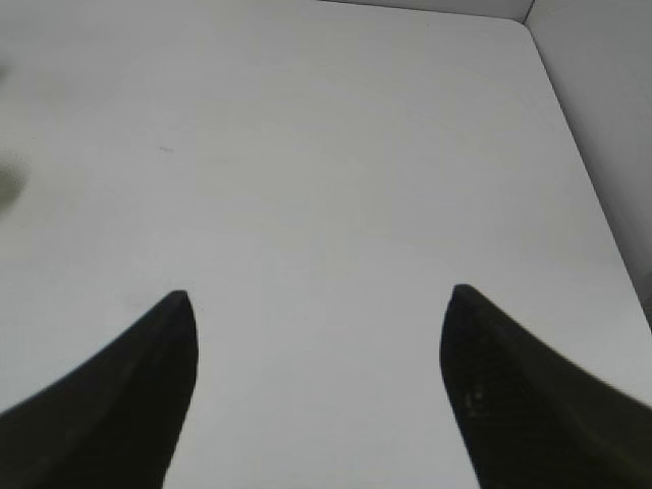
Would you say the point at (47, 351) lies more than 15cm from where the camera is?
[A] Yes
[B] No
A
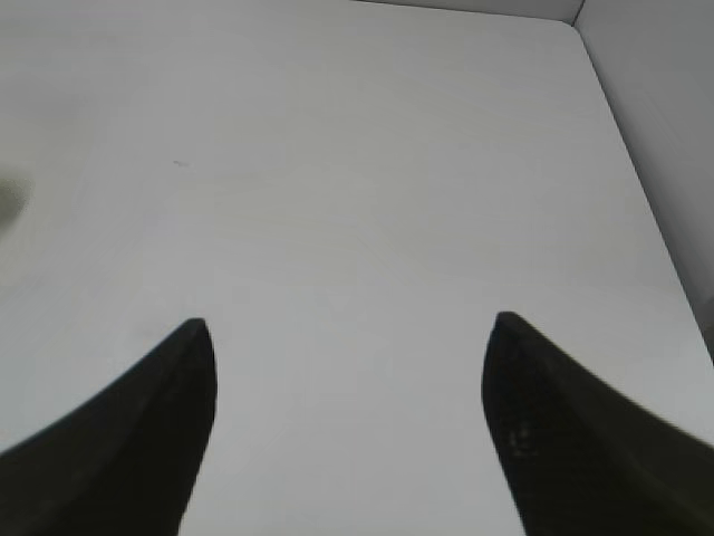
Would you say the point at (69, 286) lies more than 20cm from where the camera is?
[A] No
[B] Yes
B
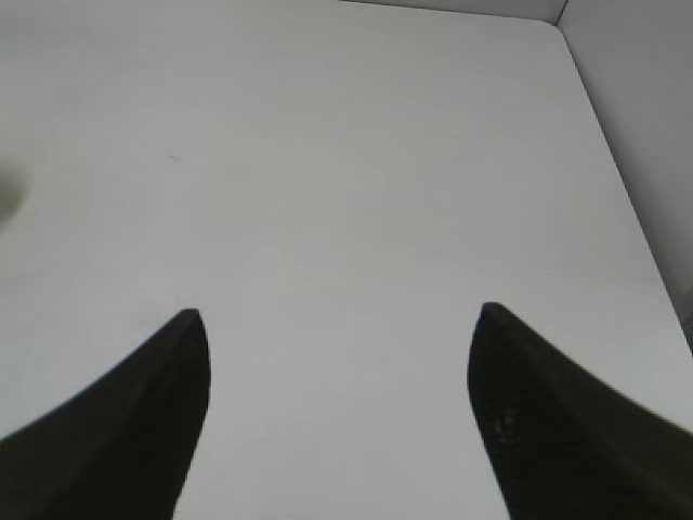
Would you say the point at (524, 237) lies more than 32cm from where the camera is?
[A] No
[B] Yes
B
